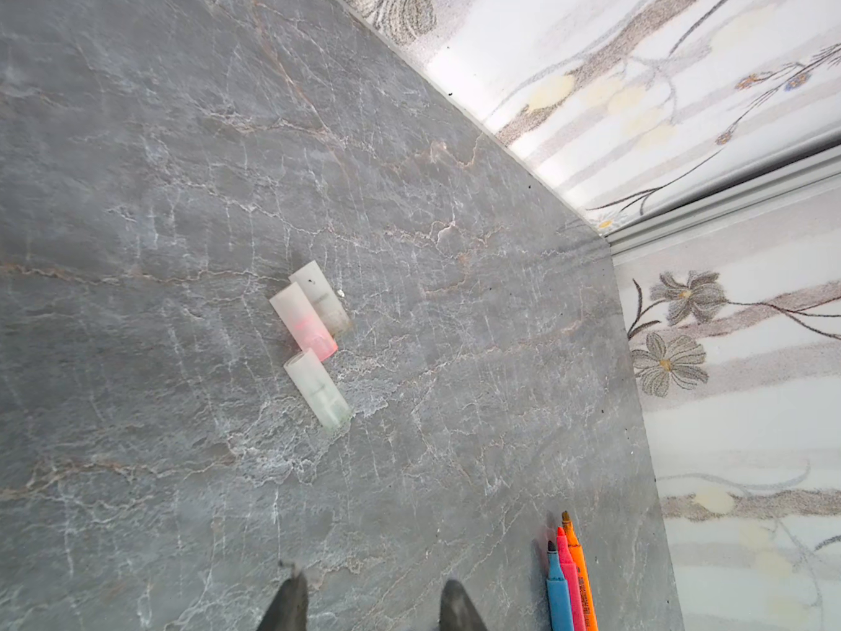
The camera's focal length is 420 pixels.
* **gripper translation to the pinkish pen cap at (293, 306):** Left by 3 centimeters, up by 2 centimeters, forward by 12 centimeters.
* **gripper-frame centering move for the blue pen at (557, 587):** Right by 14 centimeters, down by 19 centimeters.
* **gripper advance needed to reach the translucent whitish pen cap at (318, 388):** 10 centimeters.
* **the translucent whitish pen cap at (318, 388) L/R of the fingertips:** Left.
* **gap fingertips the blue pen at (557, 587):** 28 centimeters.
